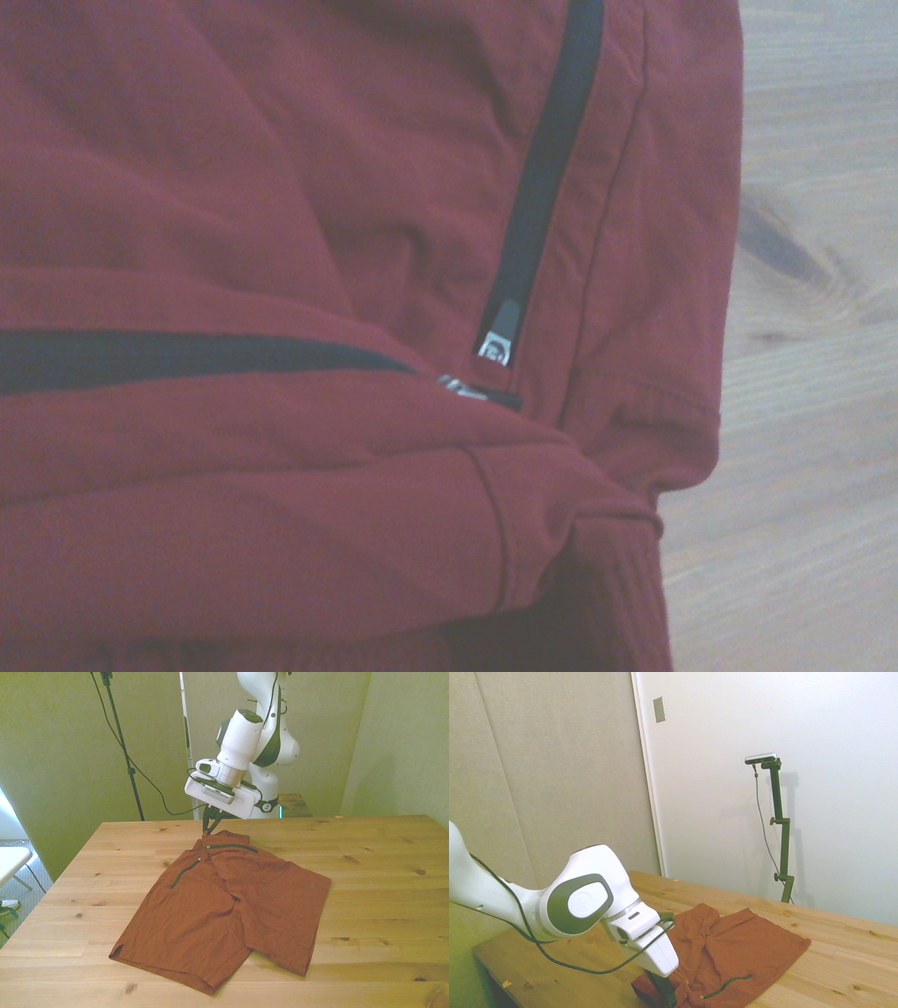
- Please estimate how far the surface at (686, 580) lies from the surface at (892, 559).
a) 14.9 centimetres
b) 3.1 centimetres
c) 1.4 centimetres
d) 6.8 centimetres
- d)
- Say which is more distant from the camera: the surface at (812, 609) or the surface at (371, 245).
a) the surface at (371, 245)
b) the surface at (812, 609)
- b)
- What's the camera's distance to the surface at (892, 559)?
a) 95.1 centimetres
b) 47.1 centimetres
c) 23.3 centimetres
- c)
